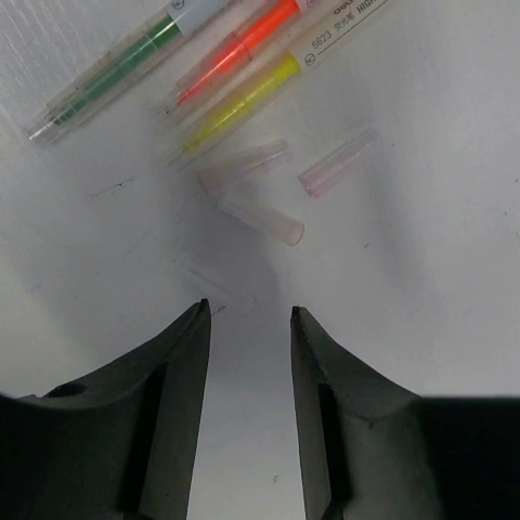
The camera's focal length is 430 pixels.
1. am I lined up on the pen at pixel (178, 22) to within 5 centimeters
no
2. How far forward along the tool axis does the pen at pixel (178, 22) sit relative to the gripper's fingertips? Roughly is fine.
5 centimeters
